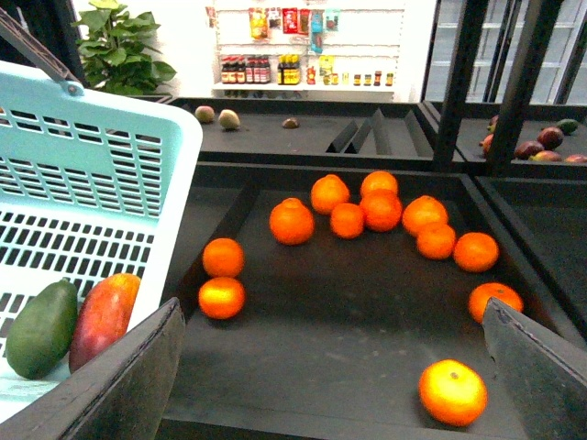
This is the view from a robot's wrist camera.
the basket near (96, 164) distance (gripper tips) ... 401 mm
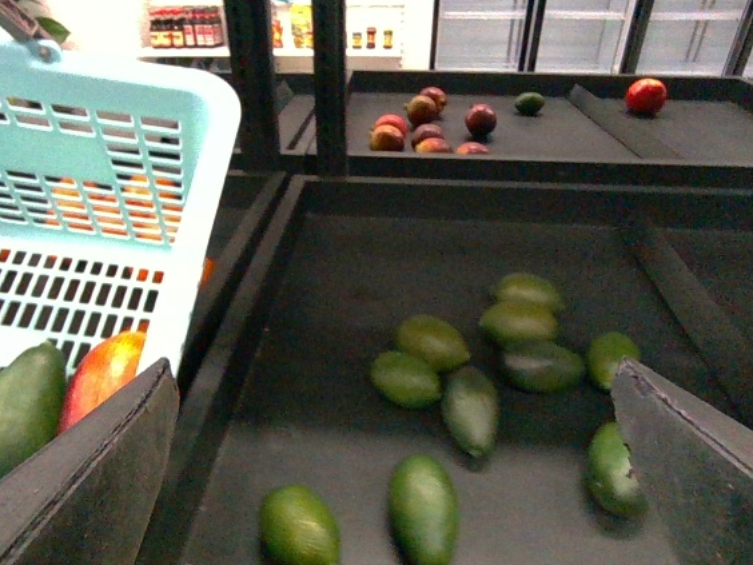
the basket near (59, 163) distance (gripper tips) ... 366 mm
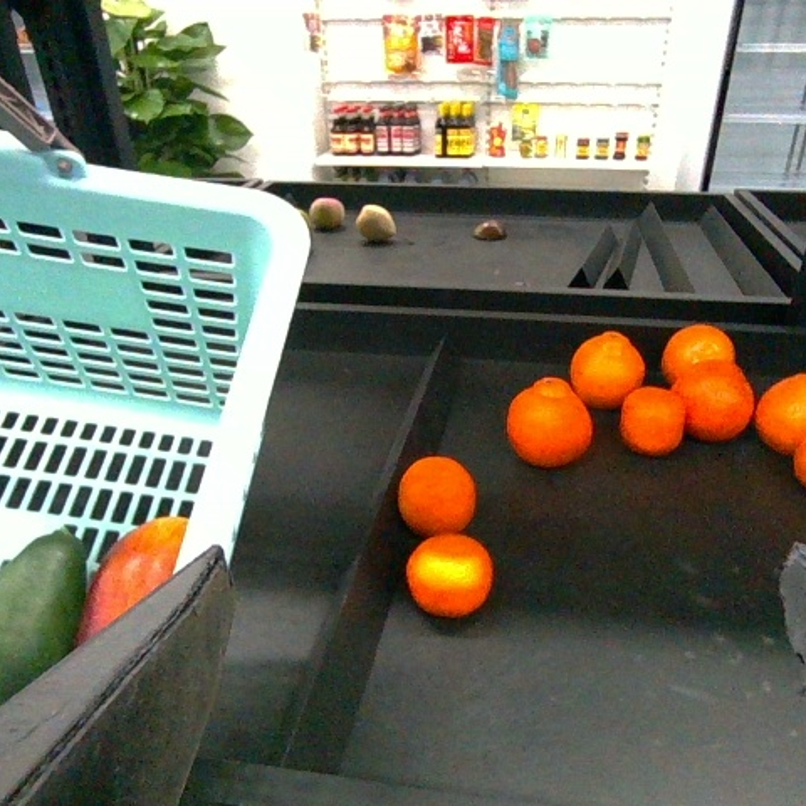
the light blue basket near (93, 314) distance (gripper tips) ... 341 mm
